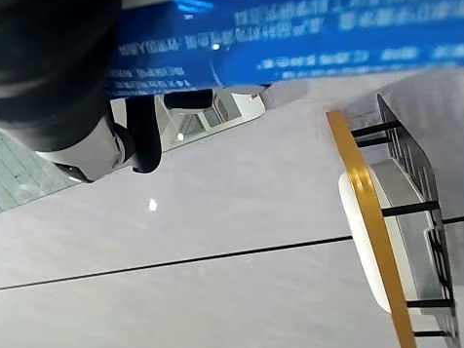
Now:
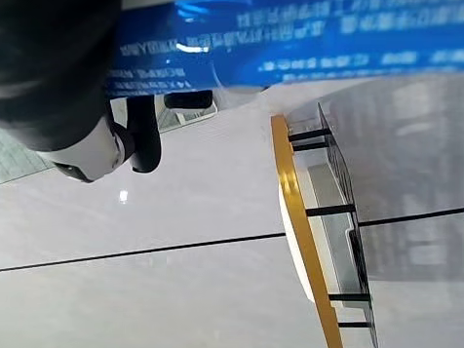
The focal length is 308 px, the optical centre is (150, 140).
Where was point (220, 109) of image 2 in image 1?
[268, 108]
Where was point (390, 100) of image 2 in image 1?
[457, 88]
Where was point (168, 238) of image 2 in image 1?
[214, 246]
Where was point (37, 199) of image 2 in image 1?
[80, 210]
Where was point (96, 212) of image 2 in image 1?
[138, 220]
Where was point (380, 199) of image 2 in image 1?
[450, 196]
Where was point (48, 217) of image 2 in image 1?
[91, 228]
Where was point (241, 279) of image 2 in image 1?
[295, 287]
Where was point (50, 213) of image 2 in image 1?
[93, 224]
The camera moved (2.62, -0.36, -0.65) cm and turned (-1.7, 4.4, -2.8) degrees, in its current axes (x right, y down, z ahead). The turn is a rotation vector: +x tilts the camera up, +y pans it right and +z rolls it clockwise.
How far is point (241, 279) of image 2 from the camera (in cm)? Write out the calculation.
Same point in image 1: (295, 287)
Lens distortion: small
Corrected for the turn = (295, 287) rotated by (1.7, -4.4, 2.8) degrees = (259, 278)
Shift in x = 259 - 241 = 18 px
Pixels from centre = 259 - 150 = 109 px
Depth = (focal length × move right - pixels from centre × move ahead) / shift = (308 × 2.62 - 109 × (-0.65)) / 18 = (806.96 - (-70.85)) / 18 = 877.81 / 18 = 48.8 cm
